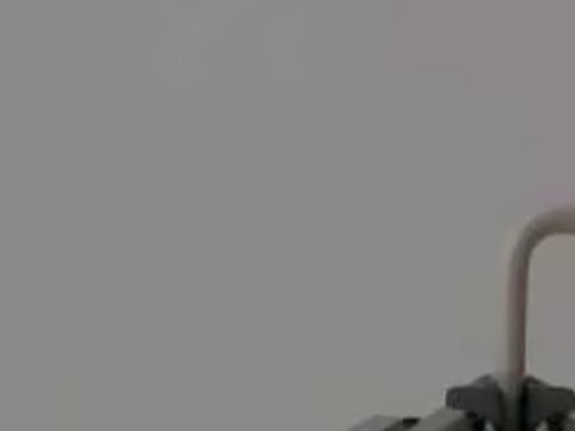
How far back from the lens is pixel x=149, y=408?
About 529 millimetres.
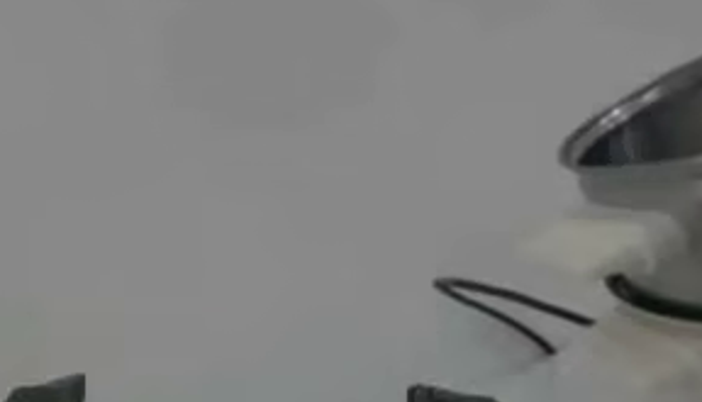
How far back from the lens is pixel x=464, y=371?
About 733 millimetres.
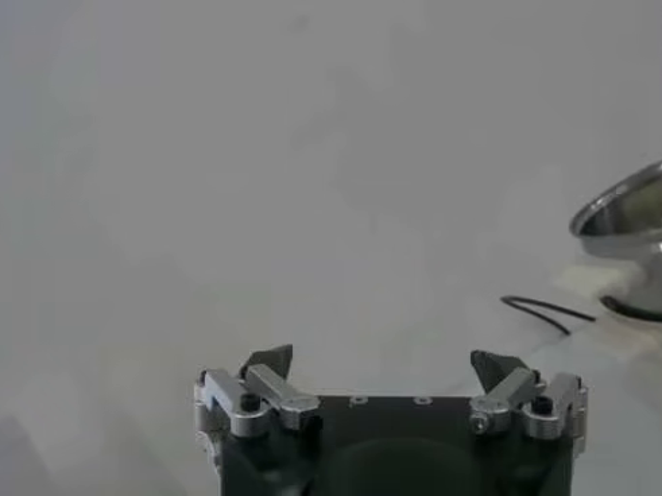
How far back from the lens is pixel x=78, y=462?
About 675 millimetres.
